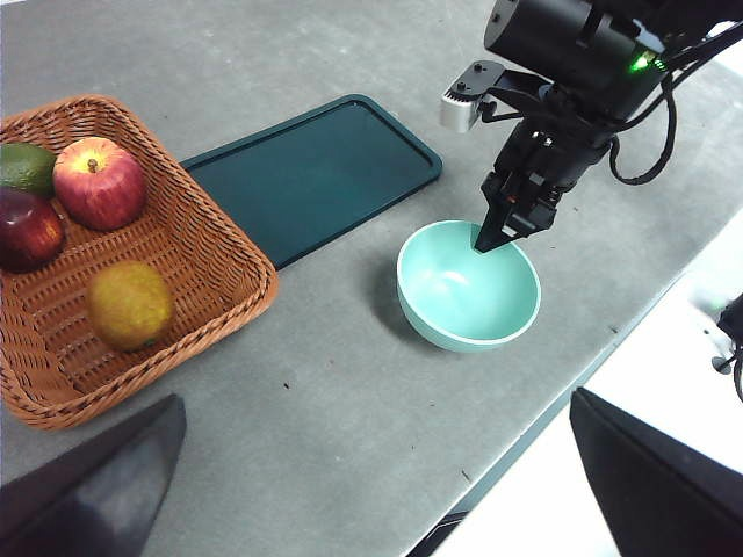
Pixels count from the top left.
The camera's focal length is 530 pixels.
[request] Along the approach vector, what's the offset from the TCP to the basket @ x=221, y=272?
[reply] around 316 millimeters
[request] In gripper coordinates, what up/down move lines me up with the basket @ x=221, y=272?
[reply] 80 millimeters down
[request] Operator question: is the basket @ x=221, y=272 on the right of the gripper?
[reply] no
